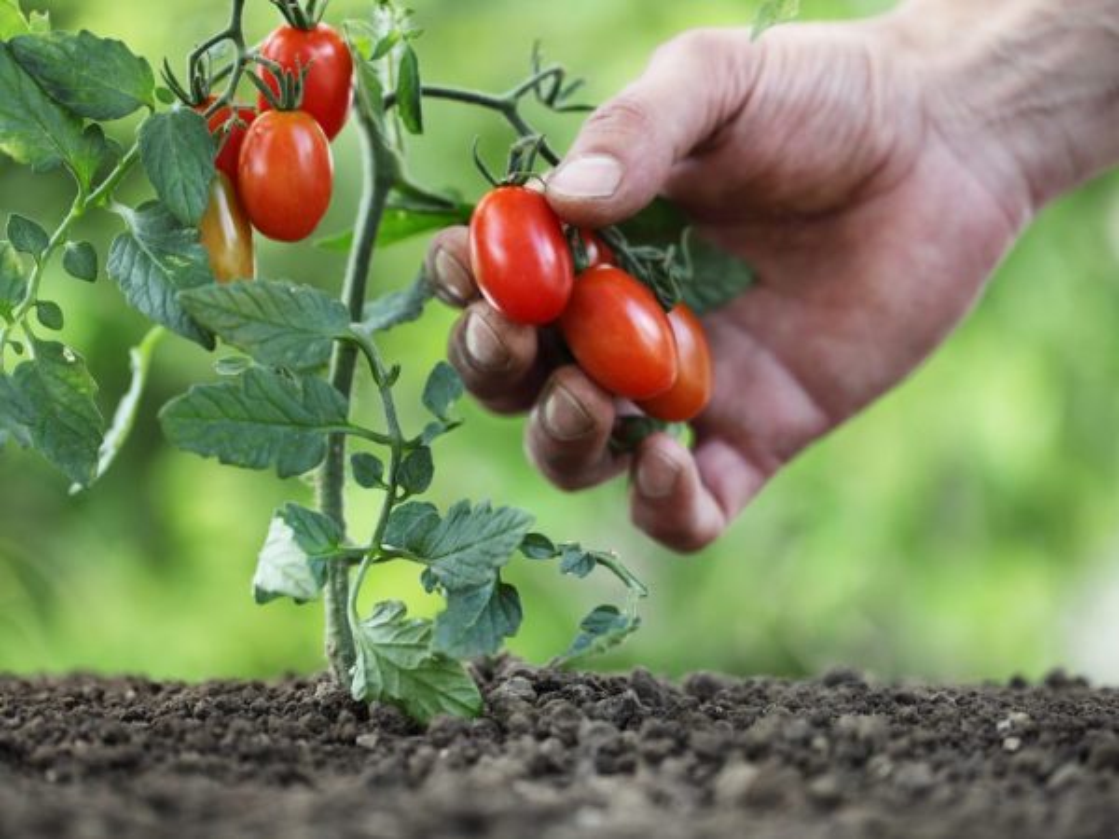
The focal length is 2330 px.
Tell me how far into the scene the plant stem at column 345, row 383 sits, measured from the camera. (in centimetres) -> 69.1 centimetres
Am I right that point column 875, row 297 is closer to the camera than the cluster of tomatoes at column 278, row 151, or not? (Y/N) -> N
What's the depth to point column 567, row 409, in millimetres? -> 780 millimetres
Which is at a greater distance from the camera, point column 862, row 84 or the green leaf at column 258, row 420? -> point column 862, row 84
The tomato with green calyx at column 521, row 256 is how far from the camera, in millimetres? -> 688 millimetres
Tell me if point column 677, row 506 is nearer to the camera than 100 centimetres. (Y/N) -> Y
